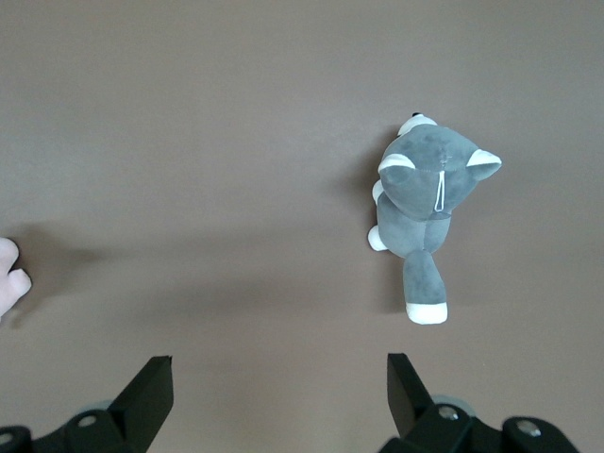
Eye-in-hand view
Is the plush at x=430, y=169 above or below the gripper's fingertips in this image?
above

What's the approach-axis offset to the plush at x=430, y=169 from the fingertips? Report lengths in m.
0.257 metres

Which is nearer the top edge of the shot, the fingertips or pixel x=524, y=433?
the fingertips

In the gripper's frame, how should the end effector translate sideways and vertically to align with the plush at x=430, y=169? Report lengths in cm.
15.5 centimetres right, then 9.6 centimetres up

